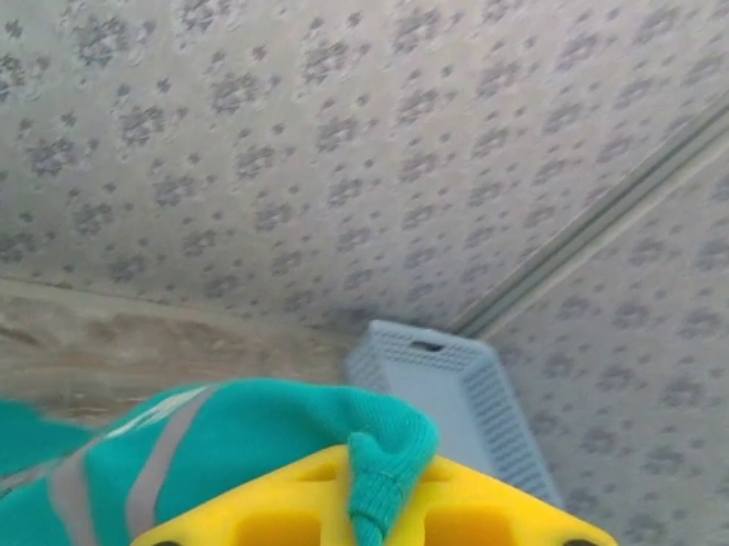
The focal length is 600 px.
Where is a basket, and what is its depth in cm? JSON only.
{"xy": [453, 390], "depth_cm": 93.2}
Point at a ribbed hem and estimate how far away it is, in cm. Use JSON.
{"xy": [378, 486], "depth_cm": 7.4}
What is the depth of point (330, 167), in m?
0.639
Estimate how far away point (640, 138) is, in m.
0.744
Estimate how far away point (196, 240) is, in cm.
66.9
